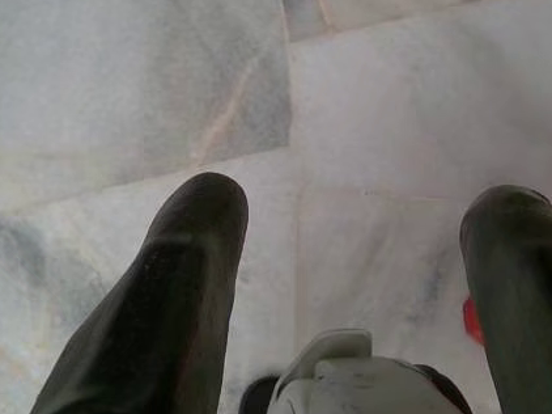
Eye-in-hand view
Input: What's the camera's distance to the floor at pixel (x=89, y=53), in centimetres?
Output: 62.6 centimetres
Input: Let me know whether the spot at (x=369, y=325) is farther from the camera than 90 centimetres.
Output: No
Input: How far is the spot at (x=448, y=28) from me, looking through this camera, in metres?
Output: 0.687 metres
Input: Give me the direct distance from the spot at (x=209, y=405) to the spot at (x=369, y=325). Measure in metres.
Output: 0.546 metres
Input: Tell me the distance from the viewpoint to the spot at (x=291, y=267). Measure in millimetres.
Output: 600 millimetres
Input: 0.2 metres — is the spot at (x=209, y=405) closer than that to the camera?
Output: Yes
